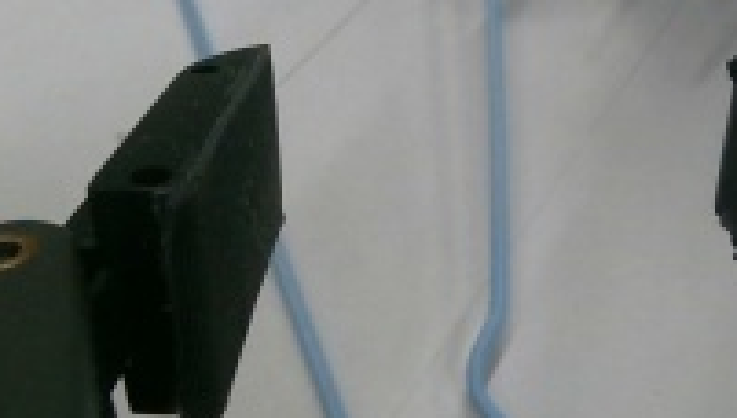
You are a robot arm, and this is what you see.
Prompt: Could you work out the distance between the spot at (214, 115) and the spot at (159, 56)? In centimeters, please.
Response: Somewhere around 18.3 centimeters.

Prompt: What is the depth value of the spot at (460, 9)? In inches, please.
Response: The depth is 11.0 inches.

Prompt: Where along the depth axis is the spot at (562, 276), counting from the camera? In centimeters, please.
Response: The depth is 23.1 centimeters.

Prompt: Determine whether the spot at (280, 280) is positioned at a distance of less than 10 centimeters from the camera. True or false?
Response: False

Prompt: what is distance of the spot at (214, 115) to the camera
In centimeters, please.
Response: 9.3 centimeters.

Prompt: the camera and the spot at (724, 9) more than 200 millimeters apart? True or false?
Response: True

